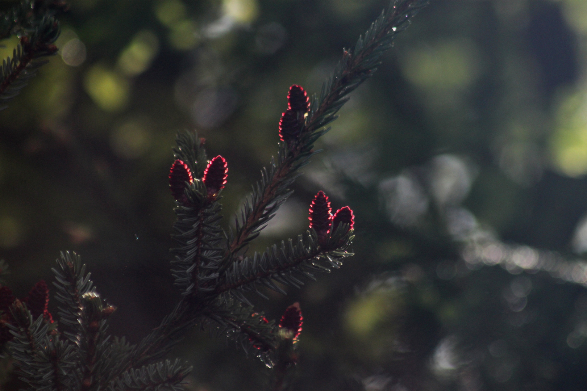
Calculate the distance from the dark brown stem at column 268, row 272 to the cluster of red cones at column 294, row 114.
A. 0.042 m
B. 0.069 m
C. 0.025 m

B.

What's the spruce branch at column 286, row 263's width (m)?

0.021 m

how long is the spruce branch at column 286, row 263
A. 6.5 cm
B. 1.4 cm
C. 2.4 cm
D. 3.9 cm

A.

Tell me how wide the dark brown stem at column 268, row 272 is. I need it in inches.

0.1 in

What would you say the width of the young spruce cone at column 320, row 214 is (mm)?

10 mm

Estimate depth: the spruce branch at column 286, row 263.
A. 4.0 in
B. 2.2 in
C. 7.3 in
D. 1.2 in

C.

